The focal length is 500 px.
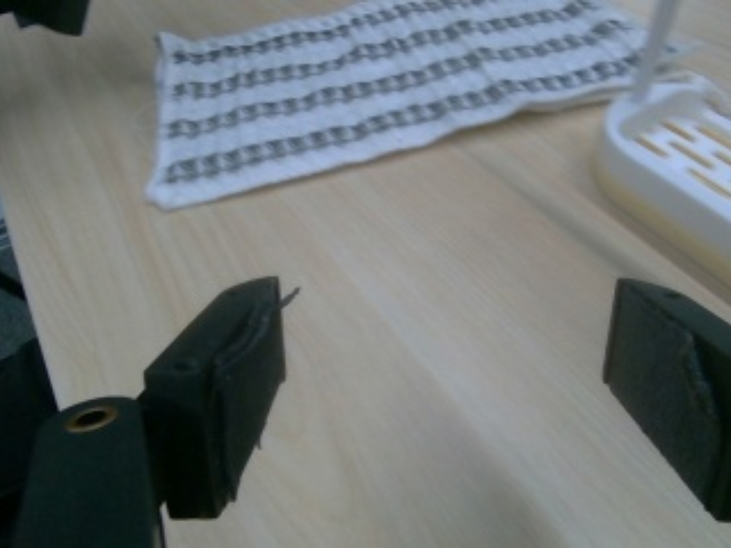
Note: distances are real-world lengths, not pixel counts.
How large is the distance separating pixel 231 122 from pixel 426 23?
0.460ft

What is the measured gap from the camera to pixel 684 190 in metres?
0.174

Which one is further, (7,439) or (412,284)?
(7,439)

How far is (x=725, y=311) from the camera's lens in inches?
6.62

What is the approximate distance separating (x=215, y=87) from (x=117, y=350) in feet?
0.546

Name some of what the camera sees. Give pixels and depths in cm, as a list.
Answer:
- cloth [371, 81]: 27.6 cm

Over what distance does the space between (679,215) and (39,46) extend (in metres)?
0.387

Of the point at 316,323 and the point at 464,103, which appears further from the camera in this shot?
the point at 464,103

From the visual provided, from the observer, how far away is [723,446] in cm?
6.6

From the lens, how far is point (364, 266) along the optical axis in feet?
0.652

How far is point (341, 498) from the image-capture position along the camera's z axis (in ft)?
0.480

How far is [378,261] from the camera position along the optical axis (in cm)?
19.9

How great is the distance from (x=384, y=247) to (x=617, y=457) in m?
0.112

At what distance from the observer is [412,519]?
14.0 cm

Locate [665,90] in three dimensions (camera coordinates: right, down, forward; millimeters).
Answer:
(132, -81, 208)

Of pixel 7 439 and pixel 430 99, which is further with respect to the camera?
pixel 7 439

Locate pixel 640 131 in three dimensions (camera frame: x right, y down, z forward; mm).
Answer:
(120, -62, 207)

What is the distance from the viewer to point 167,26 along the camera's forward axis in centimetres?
33.9
